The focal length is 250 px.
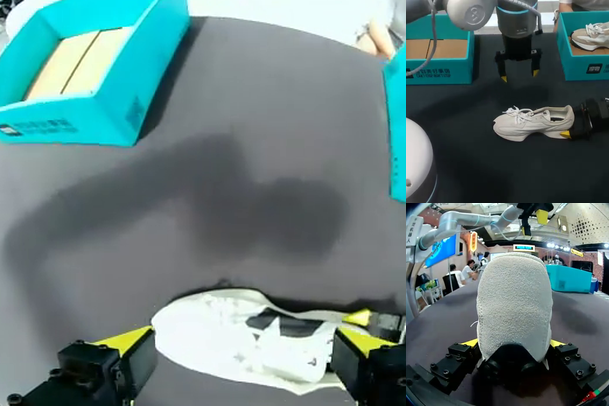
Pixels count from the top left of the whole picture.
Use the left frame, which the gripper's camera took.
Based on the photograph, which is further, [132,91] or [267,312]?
[132,91]

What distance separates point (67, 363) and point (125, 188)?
31.2 centimetres

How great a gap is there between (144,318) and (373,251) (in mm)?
353

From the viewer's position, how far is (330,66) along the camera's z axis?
36.8cm

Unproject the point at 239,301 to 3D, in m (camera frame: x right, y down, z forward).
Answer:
(0.041, 0.115, 0.269)

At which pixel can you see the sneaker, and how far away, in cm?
(227, 355), 22.6 cm

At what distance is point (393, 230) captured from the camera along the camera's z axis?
0.300 m

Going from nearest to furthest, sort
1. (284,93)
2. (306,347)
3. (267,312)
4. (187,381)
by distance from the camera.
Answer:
(306,347) → (267,312) → (187,381) → (284,93)

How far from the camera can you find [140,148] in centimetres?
36.5

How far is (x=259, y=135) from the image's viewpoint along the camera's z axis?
350mm

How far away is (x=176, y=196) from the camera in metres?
0.344

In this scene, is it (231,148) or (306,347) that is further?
(231,148)

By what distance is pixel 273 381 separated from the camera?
0.199 meters

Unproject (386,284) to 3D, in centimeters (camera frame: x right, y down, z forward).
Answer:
(27.8, 12.0, 28.5)

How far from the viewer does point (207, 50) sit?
0.394 m

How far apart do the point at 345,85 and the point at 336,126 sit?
0.101m

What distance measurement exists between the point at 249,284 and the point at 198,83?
0.324 meters

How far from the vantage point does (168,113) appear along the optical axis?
0.372 metres
